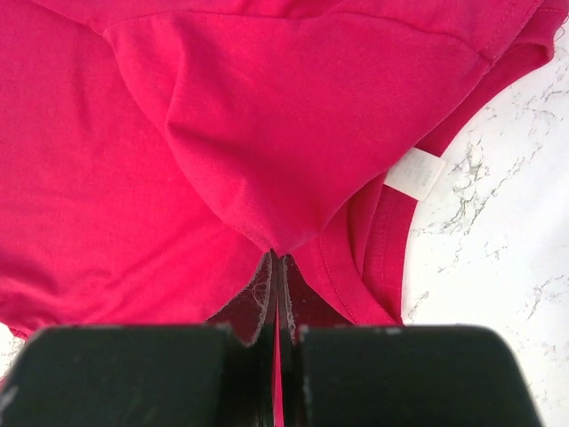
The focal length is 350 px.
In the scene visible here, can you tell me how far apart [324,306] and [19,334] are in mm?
263

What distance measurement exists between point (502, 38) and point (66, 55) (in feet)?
0.773

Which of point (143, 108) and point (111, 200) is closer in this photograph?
point (143, 108)

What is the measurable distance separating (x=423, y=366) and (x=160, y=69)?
0.194 metres

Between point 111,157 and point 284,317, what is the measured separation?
0.182 meters

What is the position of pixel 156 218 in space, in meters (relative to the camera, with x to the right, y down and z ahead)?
(-0.082, 0.003, 0.224)

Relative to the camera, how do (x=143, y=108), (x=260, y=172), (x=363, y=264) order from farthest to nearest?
(x=363, y=264) > (x=143, y=108) > (x=260, y=172)

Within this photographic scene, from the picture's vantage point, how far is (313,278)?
0.224 m

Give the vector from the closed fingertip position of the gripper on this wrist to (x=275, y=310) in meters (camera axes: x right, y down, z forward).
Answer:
(0.000, 0.004, -0.059)

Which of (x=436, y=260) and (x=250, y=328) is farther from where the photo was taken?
(x=436, y=260)

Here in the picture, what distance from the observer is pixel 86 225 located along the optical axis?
230 mm

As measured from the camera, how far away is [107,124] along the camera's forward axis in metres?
0.213

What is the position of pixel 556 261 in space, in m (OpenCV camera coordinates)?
(0.171, 0.029, 0.214)

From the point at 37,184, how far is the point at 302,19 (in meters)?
0.196

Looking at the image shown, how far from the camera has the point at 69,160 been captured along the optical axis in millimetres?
220

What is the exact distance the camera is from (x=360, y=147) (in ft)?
0.595

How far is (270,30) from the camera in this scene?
0.179 meters

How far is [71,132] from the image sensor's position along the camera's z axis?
0.216 meters

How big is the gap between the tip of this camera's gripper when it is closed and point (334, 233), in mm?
73

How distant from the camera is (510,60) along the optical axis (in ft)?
0.601

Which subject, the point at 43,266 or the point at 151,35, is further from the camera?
the point at 43,266

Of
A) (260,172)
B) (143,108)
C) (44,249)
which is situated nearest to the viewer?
(260,172)

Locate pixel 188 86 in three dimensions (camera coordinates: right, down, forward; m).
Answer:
(-0.049, -0.066, 0.178)

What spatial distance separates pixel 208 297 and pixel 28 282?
13.1 cm

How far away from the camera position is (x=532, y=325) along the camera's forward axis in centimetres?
22.5

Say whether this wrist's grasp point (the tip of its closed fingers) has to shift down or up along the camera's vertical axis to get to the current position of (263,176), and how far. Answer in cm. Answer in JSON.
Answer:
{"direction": "up", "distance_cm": 4.0}

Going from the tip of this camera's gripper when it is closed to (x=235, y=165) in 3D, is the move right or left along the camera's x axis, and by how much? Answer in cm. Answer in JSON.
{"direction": "left", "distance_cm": 2.2}
